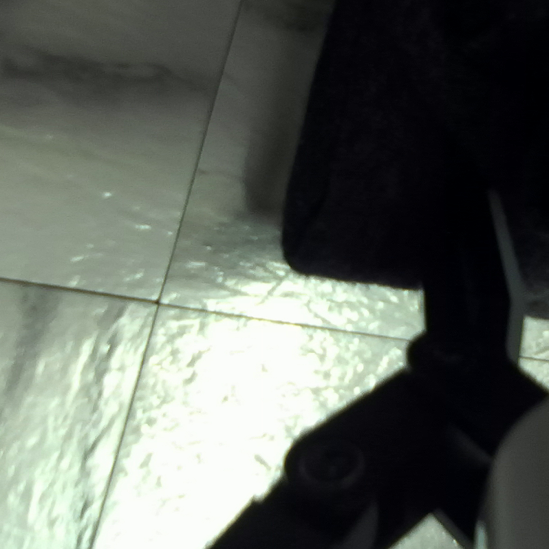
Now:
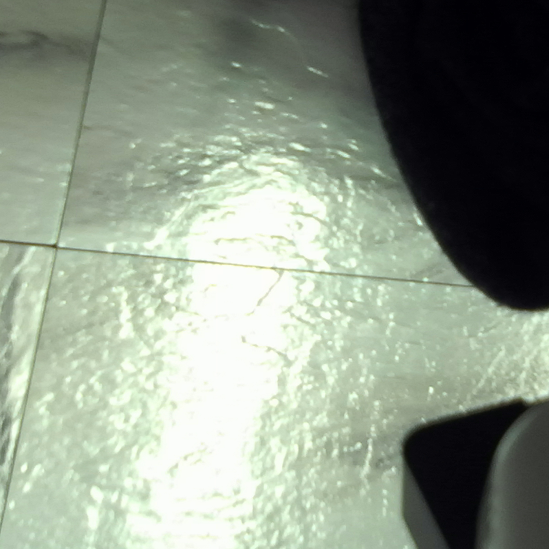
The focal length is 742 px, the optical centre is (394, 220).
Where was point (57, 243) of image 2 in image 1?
[159, 299]
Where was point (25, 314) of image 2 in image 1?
[119, 379]
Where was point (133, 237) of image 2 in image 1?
[238, 296]
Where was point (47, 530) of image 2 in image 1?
out of view
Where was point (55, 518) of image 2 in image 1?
out of view
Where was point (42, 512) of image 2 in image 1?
out of view
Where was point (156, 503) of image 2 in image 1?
out of view
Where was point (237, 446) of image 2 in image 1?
hidden
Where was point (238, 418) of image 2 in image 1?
hidden
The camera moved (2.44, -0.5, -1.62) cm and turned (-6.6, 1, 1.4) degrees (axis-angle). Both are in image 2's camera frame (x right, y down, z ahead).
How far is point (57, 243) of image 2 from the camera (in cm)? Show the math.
Match in image 1: (159, 299)
Lens distortion: small
Corrected for the turn = (159, 299) rotated by (6.6, -1, -1.4) degrees = (147, 219)
Disparity in x = 147 - 57 = 90 px
Pixels from centre = 147 - 394 = -247 px
Depth = (focal length * move right - pixels from centre * move ahead) / disparity = (742 * 2.44 - (-247) * (-1.62)) / 90 = (1810.48 - 400.14) / 90 = 1410.34 / 90 = 15.7 cm
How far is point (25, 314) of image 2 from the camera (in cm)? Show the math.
Match in image 1: (119, 379)
Lens distortion: small
Corrected for the turn = (119, 379) rotated by (6.6, -1, -1.4) degrees = (112, 299)
Disparity in x = 112 - 25 = 87 px
Pixels from centre = 112 - 394 = -282 px
Depth = (focal length * move right - pixels from centre * move ahead) / disparity = (742 * 2.44 - (-282) * (-1.62)) / 87 = (1810.48 - 456.84) / 87 = 1353.64 / 87 = 15.6 cm
